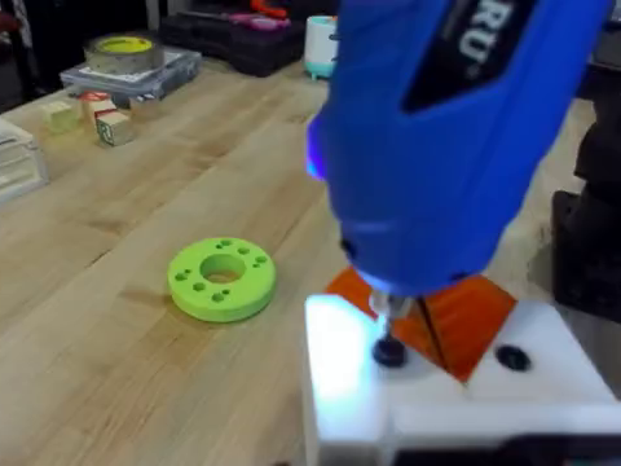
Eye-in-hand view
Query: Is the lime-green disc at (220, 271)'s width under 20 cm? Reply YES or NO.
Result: YES
